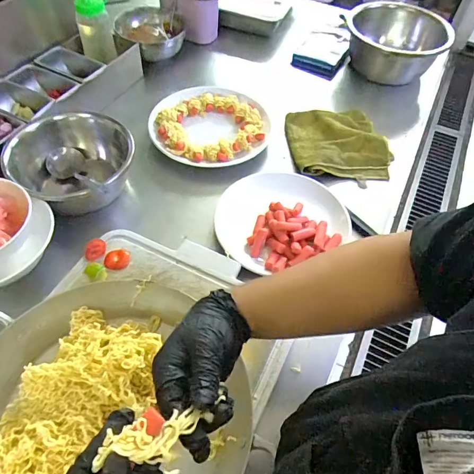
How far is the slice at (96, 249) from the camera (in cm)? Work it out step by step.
Opposite edges: (95, 238), (95, 260)
Real size ≈ 3.6 cm
Size in the image = 260 − 238 = 22 px
Focal length ≈ 390 px
Distance from the camera = focal length × real size ÷ size in the image = 390 × 3.6 ÷ 22 = 63.8 cm
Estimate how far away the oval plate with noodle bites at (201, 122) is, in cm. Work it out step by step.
Opposite edges: (147, 123), (269, 131)
Real size ≈ 27.0 cm
Size in the image = √((269 − 147)² + (131 − 123)²) = 122 px
Distance from the camera = focal length × real size ÷ size in the image = 390 × 27.0 ÷ 122 = 86.3 cm
